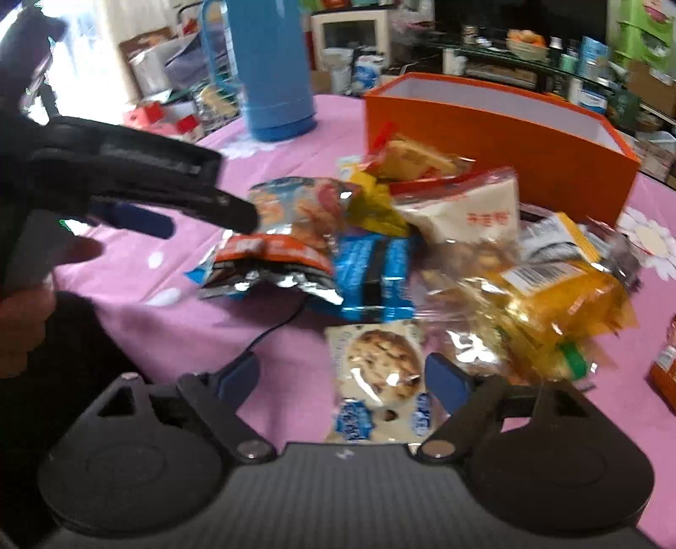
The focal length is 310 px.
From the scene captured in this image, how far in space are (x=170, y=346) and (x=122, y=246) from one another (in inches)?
7.85

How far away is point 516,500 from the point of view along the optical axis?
37 millimetres

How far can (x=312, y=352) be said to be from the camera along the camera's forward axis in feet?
0.675

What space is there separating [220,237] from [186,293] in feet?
0.249

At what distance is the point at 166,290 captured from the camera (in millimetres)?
259

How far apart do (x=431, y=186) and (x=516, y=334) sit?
0.120m

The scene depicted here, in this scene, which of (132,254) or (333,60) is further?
(333,60)

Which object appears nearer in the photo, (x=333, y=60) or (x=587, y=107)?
(x=587, y=107)

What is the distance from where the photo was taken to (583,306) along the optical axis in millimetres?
141

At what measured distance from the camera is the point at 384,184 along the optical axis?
0.887 ft

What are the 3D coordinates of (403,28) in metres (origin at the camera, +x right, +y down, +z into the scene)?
(0.298, -1.361, 1.273)

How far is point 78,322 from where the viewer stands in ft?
0.692

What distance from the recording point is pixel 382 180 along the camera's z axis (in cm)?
27.5

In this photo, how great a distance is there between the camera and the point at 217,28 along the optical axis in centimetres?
113.9

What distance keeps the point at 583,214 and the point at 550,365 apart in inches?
7.24

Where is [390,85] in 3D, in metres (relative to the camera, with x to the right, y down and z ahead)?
(0.051, -0.239, 0.329)

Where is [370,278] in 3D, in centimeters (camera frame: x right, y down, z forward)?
(1.5, -0.1, 21.1)

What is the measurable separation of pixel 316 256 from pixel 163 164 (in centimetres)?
11.3

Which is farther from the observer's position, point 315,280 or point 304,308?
point 304,308

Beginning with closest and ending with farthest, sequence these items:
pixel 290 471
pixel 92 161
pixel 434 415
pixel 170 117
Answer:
pixel 290 471
pixel 92 161
pixel 434 415
pixel 170 117

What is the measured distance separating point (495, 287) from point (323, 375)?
0.117 m

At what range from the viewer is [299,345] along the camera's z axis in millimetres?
210

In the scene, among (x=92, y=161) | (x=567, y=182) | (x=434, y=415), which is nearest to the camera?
(x=92, y=161)
